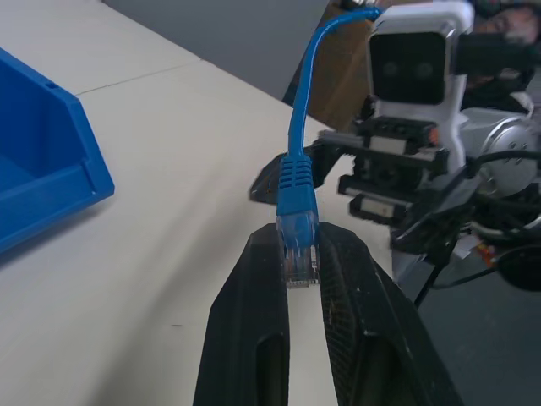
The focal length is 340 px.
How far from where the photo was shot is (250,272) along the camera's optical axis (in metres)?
0.071

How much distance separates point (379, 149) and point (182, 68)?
0.439 metres

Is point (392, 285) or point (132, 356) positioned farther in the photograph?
point (132, 356)

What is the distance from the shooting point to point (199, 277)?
23.9 cm

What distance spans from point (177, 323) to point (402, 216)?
0.486ft

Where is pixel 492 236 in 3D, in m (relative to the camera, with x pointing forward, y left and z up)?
(0.296, -0.199, -0.029)

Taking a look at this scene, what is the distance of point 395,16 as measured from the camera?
167 mm

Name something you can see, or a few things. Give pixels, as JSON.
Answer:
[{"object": "clear plug", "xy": [297, 254]}]

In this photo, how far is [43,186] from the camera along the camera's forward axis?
0.610ft

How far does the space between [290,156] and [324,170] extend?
0.328 ft

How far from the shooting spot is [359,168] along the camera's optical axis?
207 millimetres

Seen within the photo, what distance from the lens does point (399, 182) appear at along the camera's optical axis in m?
0.190

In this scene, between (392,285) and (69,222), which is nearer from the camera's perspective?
(392,285)

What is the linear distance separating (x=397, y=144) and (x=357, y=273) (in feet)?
0.428

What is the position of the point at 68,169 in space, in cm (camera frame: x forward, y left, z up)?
(20.0, 12.2, 2.1)

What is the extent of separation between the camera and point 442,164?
0.170m

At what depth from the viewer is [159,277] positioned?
224 millimetres

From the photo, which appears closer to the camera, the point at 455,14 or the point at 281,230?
the point at 281,230
